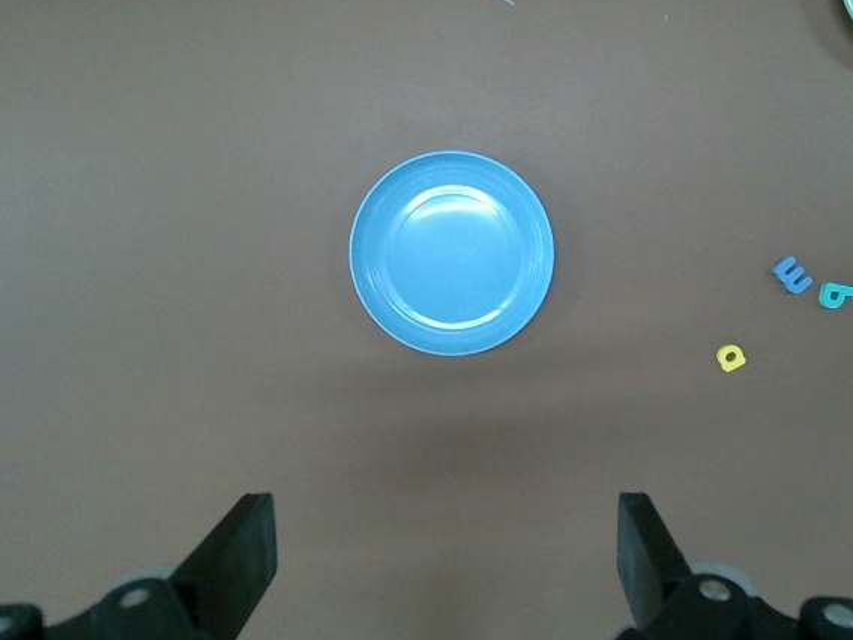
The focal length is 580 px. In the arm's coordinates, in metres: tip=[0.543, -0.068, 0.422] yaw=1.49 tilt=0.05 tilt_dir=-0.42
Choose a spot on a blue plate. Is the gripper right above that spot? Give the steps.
Blue plate: pixel (452, 241)
Where the gripper would land: (481, 292)
Gap right in the picture ≈ -0.027 m
Gap up in the picture ≈ 0.052 m
Picture right, in the arm's axes = (cos(yaw), sin(yaw)) = (cos(1.49), sin(1.49)) = (0.081, 0.997)
Picture up, in the arm's axes = (-sin(yaw), cos(yaw)) = (-0.997, 0.081)
Move = gap right × picture right + gap up × picture up = -0.027 × (0.081, 0.997) + 0.052 × (-0.997, 0.081) = (-0.054, -0.023) m
Target = tip + move = (0.543, -0.068) + (-0.054, -0.023) = (0.489, -0.091) m
Length of the move = √((-0.054)² + (-0.023)²) = 0.059 m
Lined up (within 0.02 m)? 0.059 ≥ 0.02, so no
